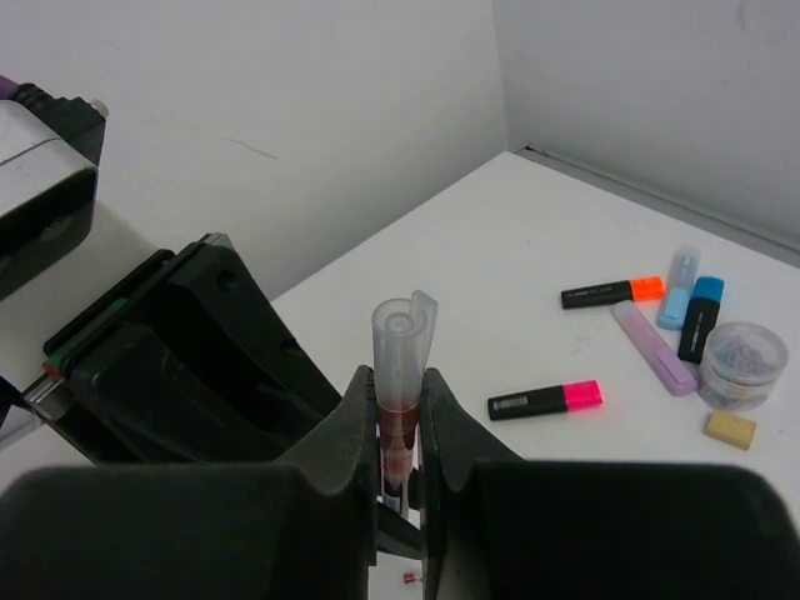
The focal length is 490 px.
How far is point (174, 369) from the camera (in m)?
0.14
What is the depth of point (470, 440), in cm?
8.9
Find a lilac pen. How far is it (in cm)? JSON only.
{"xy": [673, 374], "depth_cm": 44.6}
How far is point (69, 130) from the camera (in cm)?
11.9
